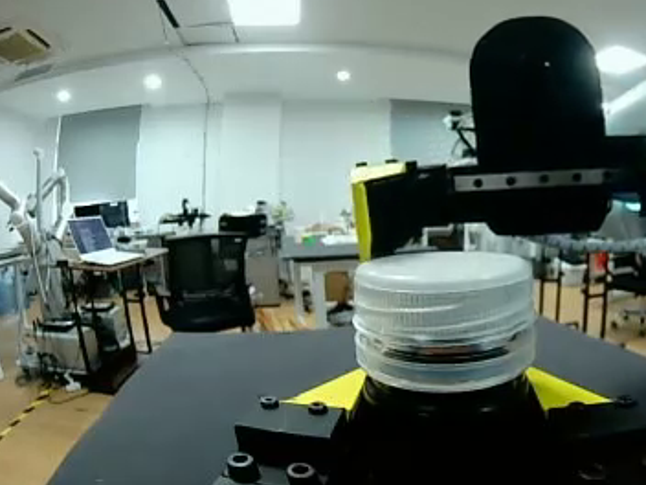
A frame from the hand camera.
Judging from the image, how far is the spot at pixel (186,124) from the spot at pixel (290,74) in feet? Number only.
4.2

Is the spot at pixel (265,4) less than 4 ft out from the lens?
no

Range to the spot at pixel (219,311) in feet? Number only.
5.7

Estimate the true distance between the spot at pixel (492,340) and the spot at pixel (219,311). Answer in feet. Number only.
5.8

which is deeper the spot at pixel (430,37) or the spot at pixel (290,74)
spot at pixel (290,74)

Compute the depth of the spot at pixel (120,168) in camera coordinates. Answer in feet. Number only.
12.1

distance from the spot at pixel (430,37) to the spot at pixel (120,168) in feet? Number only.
10.7

